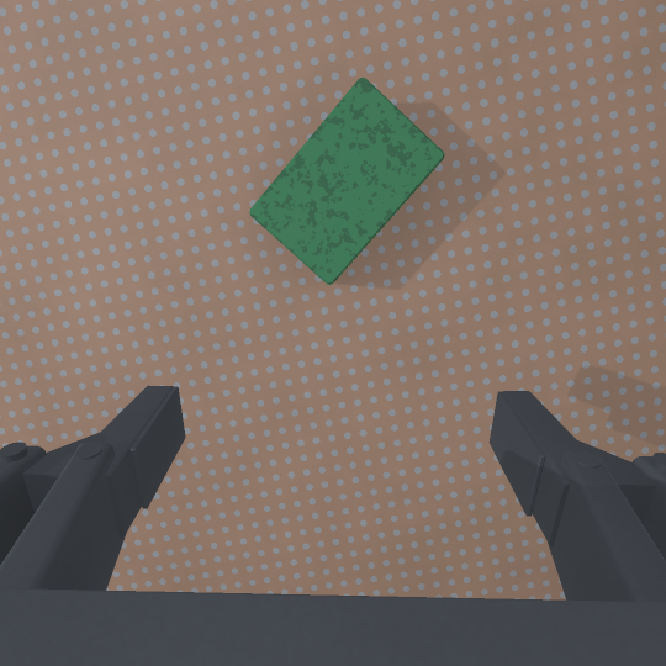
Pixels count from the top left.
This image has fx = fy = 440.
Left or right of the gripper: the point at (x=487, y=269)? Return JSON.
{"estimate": "right"}

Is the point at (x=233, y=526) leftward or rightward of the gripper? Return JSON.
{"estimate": "left"}

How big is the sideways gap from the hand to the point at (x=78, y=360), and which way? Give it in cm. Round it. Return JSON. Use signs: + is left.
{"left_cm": 16}

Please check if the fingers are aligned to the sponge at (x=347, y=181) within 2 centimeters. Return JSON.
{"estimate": false}

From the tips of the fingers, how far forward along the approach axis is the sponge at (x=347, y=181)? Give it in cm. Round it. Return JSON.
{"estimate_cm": 13}

